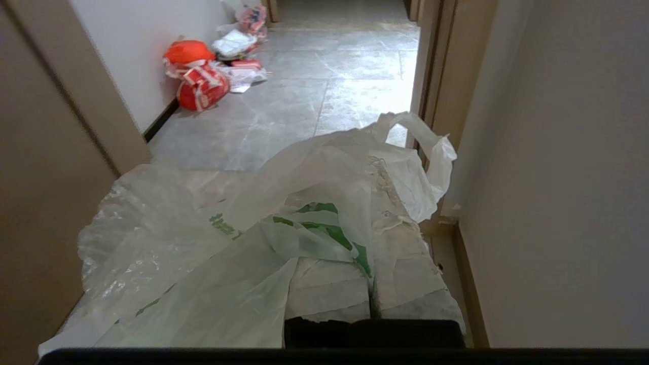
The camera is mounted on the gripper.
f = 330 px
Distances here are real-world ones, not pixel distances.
(1) Please estimate how far pixel [463, 297] lies from pixel [588, 201]. No need to be exact. Answer in a sentence.
Solution: Taking depth into account, pixel [463, 297] and pixel [588, 201] are 0.54 metres apart.
(2) Please tell me the depth of pixel [424, 80] as seen from the camera. No need to be exact. Answer in a sentence.
Solution: The depth of pixel [424, 80] is 0.77 metres.
(3) In this picture, how far from the camera is pixel [634, 128]? No need to be exact. Answer in a sentence.
Solution: From the lens, pixel [634, 128] is about 0.35 metres away.
(4) How distant is pixel [634, 128] from pixel [56, 142]? No need to be exact. Answer in a sentence.
Solution: The 3D distance between pixel [56, 142] and pixel [634, 128] comes to 1.15 metres.
(5) how much behind pixel [588, 201] is pixel [32, 161]
No need to be exact. Answer in a sentence.
Solution: The additional distance from the camera to pixel [32, 161], beyond pixel [588, 201], is 0.37 metres.
